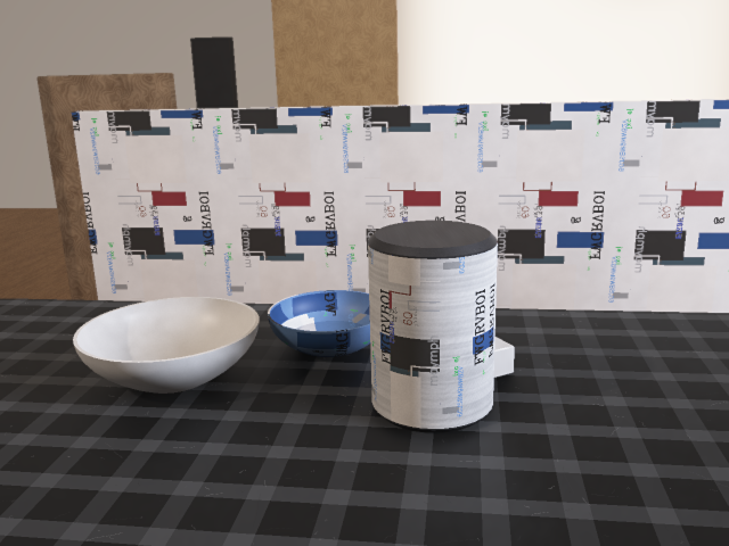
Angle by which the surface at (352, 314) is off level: 48 deg
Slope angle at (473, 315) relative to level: 90 deg
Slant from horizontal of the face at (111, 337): 53 deg
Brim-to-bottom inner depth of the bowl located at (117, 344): 3.5 centimetres
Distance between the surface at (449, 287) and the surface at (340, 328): 18.7 centimetres
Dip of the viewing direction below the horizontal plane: 17 deg
